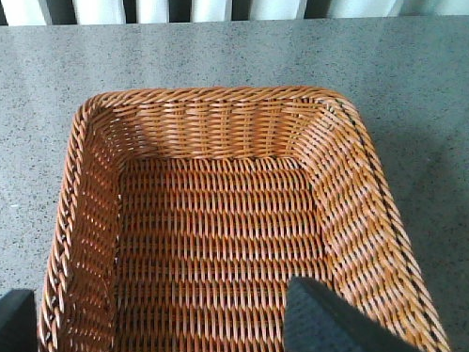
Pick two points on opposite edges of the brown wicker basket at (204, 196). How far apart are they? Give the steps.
Actual size ≈ 24.3 cm
Edges: (48, 264), (416, 263)
Size in the image = sqrt((416 - 48)^2 + (264 - 263)^2) = 368 px
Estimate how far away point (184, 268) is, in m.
0.37
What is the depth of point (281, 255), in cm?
37.2
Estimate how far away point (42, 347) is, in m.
0.27
